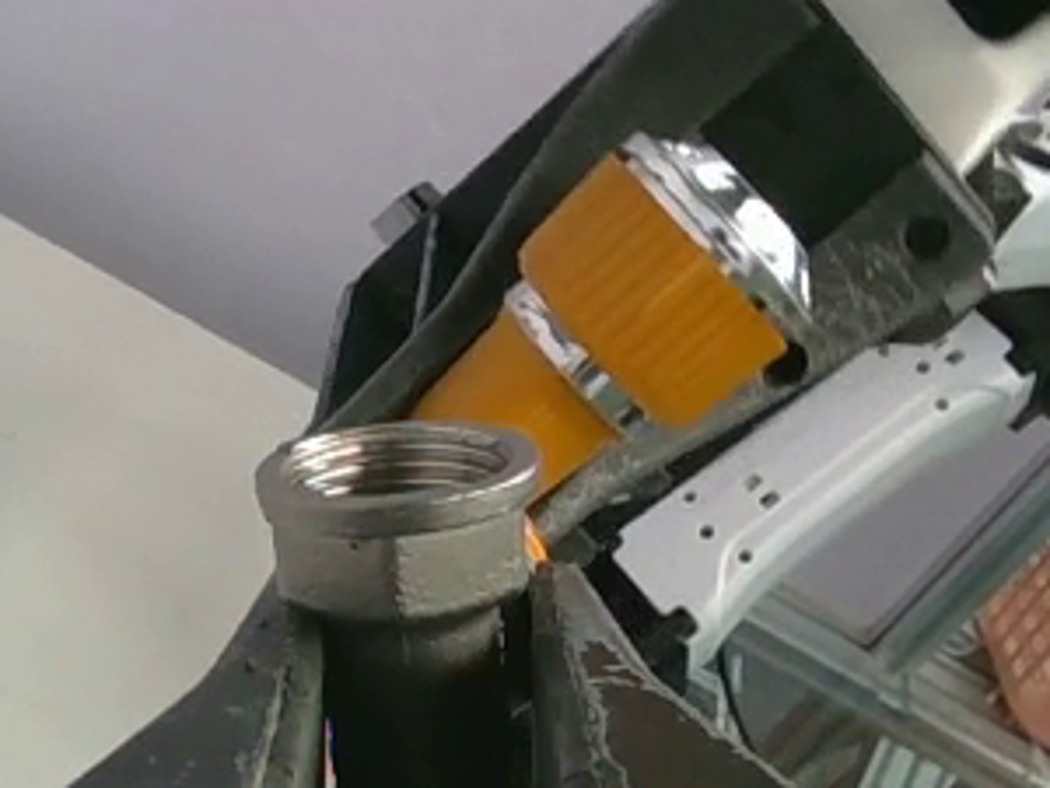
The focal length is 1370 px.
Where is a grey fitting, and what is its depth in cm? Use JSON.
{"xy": [397, 516], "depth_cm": 11.5}
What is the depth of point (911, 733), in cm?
87.9
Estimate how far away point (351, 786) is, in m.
0.122
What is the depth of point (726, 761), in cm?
9.2
